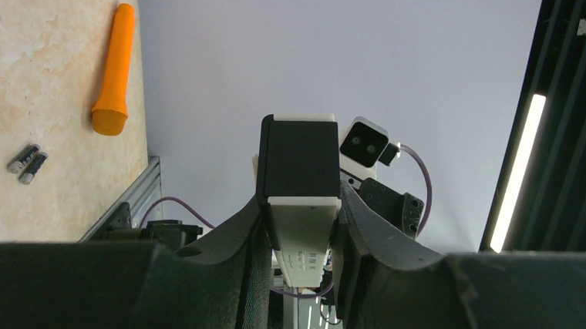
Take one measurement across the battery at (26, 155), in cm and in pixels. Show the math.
Actual size ~ 3.9 cm
Opposite edges: (10, 172), (37, 145)
Apparent size = sqrt((37 - 10)**2 + (172 - 145)**2) = 38 px
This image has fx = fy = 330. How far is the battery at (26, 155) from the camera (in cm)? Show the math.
Distance = focal length * actual size / apparent size = 330 * 3.9 / 38 = 33.9 cm
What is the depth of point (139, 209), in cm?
71.5
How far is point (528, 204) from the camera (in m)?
2.394
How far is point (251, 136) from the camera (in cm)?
83.6
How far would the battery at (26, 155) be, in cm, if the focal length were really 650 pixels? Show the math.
Distance = focal length * actual size / apparent size = 650 * 3.9 / 38 = 66.7 cm
